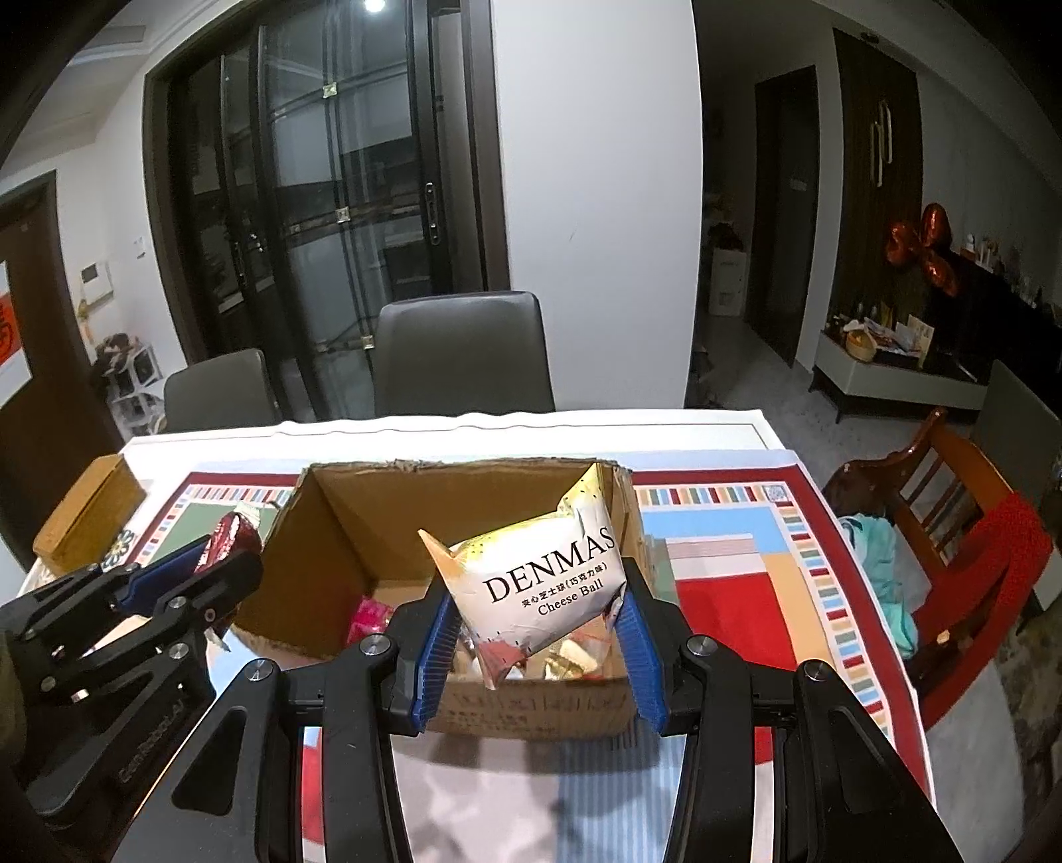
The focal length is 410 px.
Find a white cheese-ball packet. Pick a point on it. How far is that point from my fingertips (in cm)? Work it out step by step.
Where the fingertips would meet: at (540, 570), depth: about 12.9 cm
White cheese-ball packet: at (525, 582), depth: about 9.7 cm
Forward = object depth - fingertip depth = 9.7 - 12.9 = -3.2 cm
Right of the fingertips: about -0.4 cm
Down from the fingertips: about -0.6 cm
Straight-line distance = sqrt(forward^2 + right^2 + down^2) = sqrt((-3.2)^2 + (-0.4)^2 + (-0.6)^2) = 3.3 cm
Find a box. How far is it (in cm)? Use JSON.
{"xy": [344, 540], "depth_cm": 31.8}
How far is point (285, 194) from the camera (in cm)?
106.1
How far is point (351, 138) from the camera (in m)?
0.959
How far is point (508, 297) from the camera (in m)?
0.791
